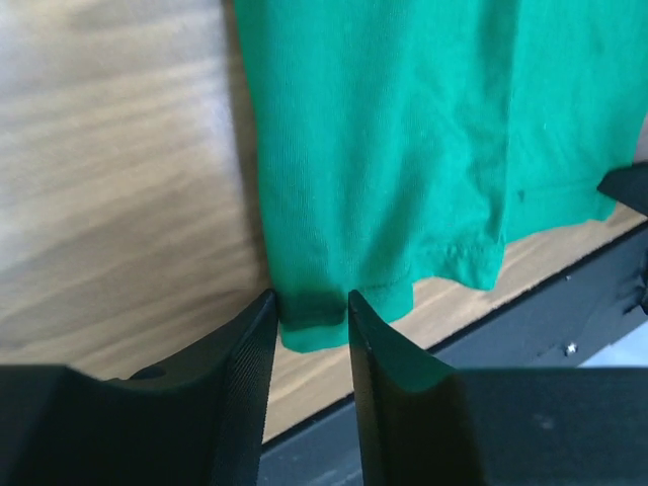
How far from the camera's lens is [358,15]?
11.4 cm

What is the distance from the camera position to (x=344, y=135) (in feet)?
0.424

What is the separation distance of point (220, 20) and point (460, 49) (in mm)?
85

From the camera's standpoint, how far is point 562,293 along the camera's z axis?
0.868 ft

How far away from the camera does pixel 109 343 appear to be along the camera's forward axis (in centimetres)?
12.9

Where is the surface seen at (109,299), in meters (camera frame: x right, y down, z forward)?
(-0.067, 0.016, 0.122)

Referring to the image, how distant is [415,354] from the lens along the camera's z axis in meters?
0.085

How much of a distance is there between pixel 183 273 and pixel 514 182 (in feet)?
0.496

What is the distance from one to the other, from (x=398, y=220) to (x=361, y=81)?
53 mm

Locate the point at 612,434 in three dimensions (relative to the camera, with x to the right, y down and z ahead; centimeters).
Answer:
(2.2, 1.4, 3.0)

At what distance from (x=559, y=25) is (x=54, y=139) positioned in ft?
0.594

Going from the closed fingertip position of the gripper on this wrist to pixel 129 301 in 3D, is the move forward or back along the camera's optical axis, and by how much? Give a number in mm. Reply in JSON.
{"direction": "back", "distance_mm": 24}

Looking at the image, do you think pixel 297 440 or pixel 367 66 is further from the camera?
pixel 297 440

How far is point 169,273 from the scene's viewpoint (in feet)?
0.420

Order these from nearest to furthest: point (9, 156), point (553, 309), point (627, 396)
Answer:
point (627, 396) < point (9, 156) < point (553, 309)

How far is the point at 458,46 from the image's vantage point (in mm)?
139

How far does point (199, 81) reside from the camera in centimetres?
10.6

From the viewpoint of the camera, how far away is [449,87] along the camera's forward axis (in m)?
0.144

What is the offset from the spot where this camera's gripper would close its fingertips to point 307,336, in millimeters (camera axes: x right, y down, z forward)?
(-1, 16, 8)

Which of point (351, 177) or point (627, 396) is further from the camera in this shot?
point (351, 177)

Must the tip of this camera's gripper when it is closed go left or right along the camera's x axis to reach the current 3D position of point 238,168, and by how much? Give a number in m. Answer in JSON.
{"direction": "left", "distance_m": 0.021}

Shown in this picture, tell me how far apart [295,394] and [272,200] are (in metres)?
0.102

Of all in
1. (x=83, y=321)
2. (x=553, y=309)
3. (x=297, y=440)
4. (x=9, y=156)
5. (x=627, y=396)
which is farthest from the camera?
(x=553, y=309)

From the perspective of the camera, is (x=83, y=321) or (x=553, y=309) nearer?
(x=83, y=321)

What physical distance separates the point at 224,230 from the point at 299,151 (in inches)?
1.40

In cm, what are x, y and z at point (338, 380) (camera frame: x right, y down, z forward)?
(0.6, 6.6, 19.7)

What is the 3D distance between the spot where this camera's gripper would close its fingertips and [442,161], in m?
0.072
